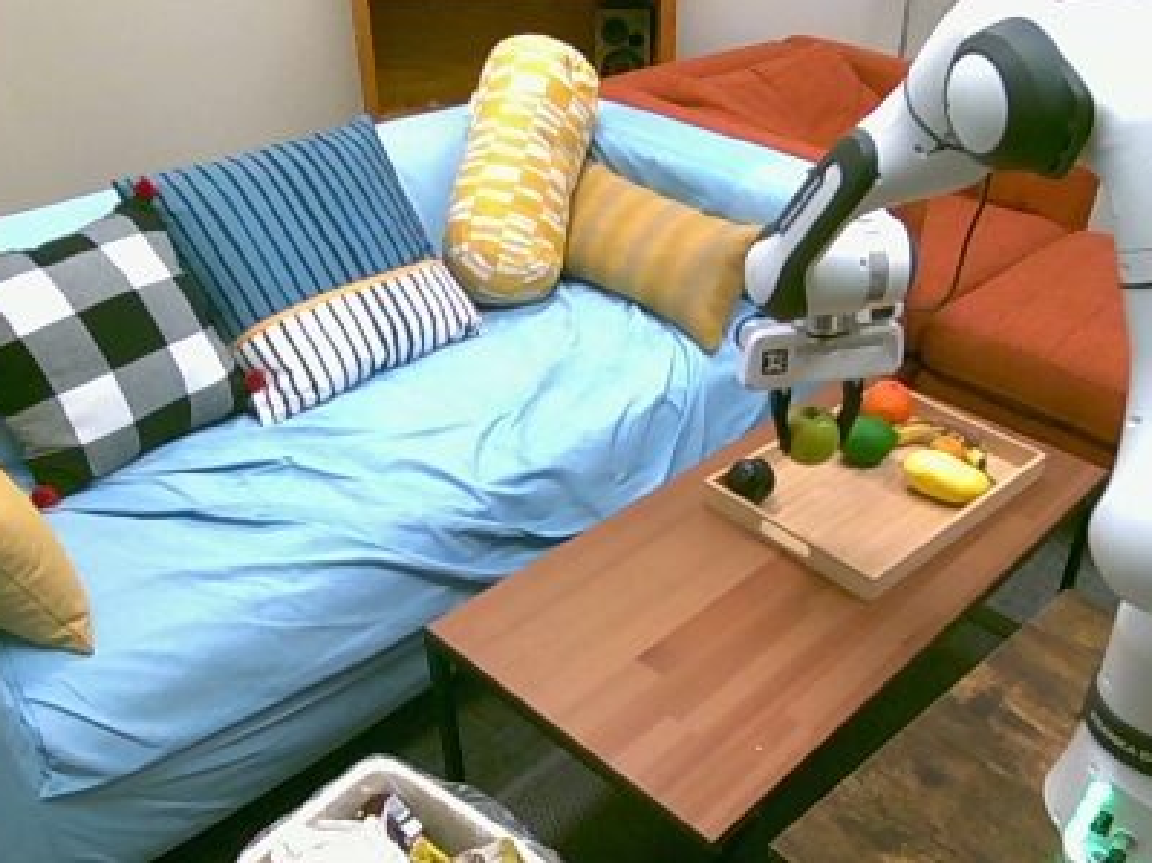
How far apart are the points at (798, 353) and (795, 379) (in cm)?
3.2
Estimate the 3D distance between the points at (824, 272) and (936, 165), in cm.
19.0
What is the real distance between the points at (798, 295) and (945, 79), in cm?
27.5
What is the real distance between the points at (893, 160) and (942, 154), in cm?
4.4
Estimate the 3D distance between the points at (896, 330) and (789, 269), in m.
0.259
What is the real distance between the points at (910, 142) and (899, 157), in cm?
1.6
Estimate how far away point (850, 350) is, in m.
1.350
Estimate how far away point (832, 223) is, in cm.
106.1
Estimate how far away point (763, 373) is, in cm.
133.7
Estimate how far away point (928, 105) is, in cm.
95.6
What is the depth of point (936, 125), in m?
0.959
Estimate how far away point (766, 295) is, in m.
1.169
